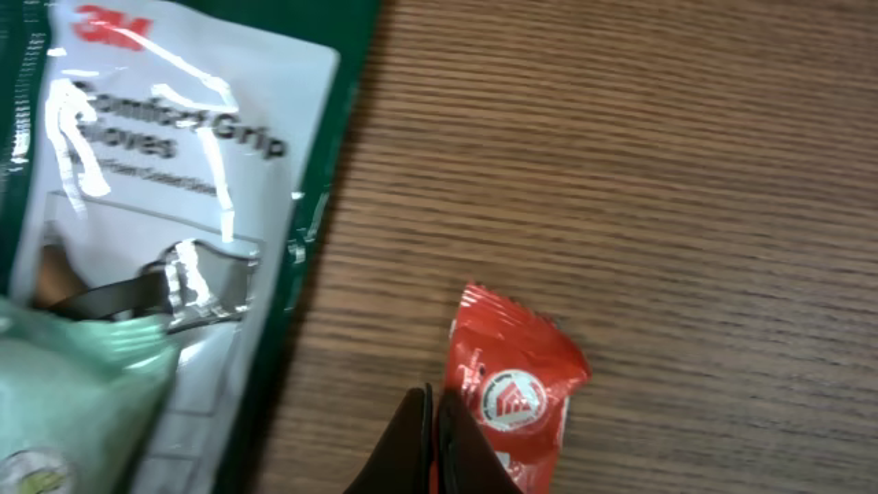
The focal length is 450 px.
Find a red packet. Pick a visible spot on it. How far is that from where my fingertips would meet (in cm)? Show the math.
Where the fingertips would meet: at (433, 409), depth ≈ 9.5 cm
Red packet: at (516, 369), depth ≈ 9.6 cm
Ahead = object depth - fingertip depth = 9.6 - 9.5 = 0.1 cm
Right of the fingertips ≈ 1.8 cm
Down from the fingertips ≈ -0.8 cm
Straight-line distance = √(ahead² + right² + down²) = √(0.1² + 1.8² + (-0.8)²) = 2.0 cm
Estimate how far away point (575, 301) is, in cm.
10.9
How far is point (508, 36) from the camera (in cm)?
11.3
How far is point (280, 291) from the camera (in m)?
0.102
